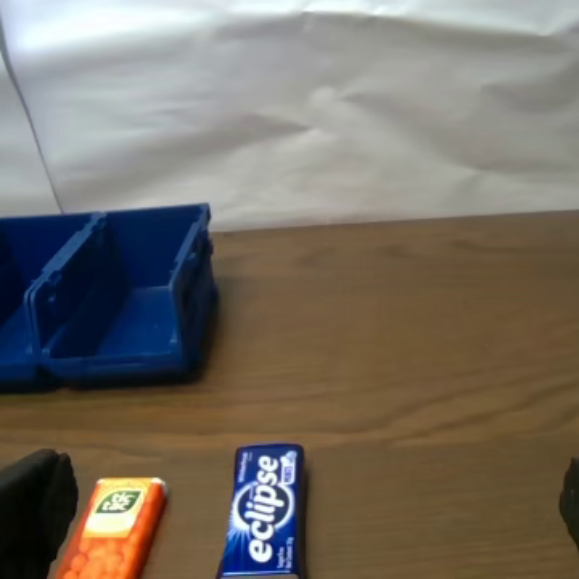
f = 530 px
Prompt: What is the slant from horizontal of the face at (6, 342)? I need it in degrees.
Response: 1

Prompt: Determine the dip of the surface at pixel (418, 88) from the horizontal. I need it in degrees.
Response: 88

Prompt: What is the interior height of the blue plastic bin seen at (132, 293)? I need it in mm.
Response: 75

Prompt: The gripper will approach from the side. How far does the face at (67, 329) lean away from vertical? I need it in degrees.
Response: 8

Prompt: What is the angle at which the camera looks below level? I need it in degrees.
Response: 30

